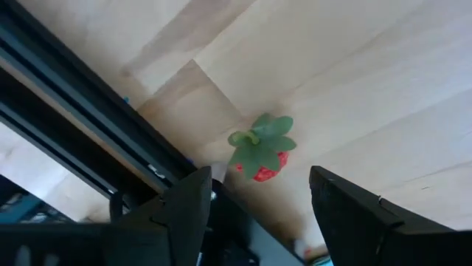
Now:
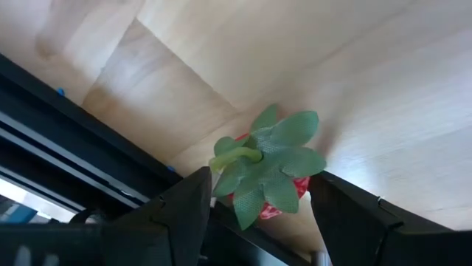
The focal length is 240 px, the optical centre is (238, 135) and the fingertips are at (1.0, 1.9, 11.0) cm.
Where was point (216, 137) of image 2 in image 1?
[225, 135]
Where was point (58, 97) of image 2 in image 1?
[123, 102]
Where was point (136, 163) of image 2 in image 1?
[165, 154]
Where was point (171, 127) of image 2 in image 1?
[196, 128]
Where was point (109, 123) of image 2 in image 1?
[153, 122]
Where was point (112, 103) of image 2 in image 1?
[160, 109]
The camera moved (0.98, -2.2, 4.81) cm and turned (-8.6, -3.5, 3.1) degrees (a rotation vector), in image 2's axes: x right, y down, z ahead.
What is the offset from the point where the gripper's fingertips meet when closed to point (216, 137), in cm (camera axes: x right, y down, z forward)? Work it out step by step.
In image 1: (225, 135)
Lens distortion: small
Without the rotation = (225, 135) rotated by (8.6, 3.5, -3.1) degrees = (239, 99)
Parallax in y = 99 − 137 = -38 px
Pixels from centre = 99 − 135 = -36 px
Depth = (focal length × move down − pixels from centre × move ahead) / parallax = (240 × (-2.2) − (-36) × 4.81) / (-38) = (-528 − (-173.16)) / (-38) = -354.84 / (-38) = 9.3 cm
Right of the camera = (x − centre x) × depth / focal length = (216 − 238) × 9.3 / 240 = -0.9 cm
Down from the camera = (y − centre y) × depth / focal length = (137 − 135) × 9.3 / 240 = 0.1 cm
Offset = (right, down, depth) − fingertips = (-0.9, 0.1, 9.3) − (1.0, 1.9, 11.0) = (-1.9, -1.8, -1.7) cm
If I closed now, would that point be between the fingertips? no
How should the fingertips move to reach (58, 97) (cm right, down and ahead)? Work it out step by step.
In image 1: (123, 102)
Lens distortion: small
Without the rotation = (123, 102) rotated by (8.6, 3.5, -3.1) degrees = (135, 72)
Parallax in x = 135 − 58 = 77 px
Pixels from centre = 135 − 238 = -103 px
Depth = (focal length × move right − pixels from centre × move ahead) / parallax = (240 × 0.98 − (-103) × 4.81) / 77 = (235.2 − (-495.43)) / 77 = 730.63 / 77 = 9.5 cm
Right of the camera = (x − centre x) × depth / focal length = (58 − 238) × 9.5 / 240 = -7.1 cm
Down from the camera = (y − centre y) × depth / focal length = (97 − 135) × 9.5 / 240 = -1.5 cm
Offset = (right, down, depth) − fingertips = (-7.1, -1.5, 9.5) − (1.0, 1.9, 11.0) = (-8.1, -3.4, -1.5) cm
If I closed now, would that point be between the fingertips? no
